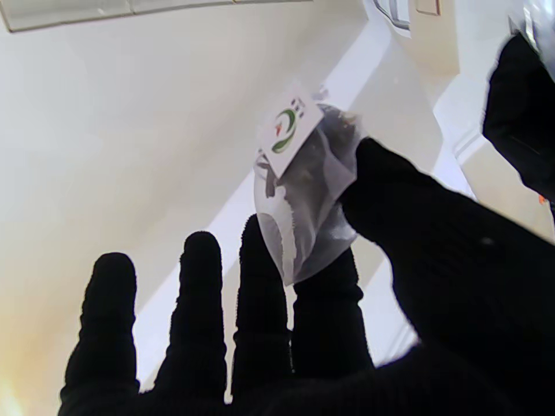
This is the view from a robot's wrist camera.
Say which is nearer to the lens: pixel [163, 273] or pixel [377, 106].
Pixel [163, 273].

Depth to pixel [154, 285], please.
35.2 cm.

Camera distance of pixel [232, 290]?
38.7 cm.

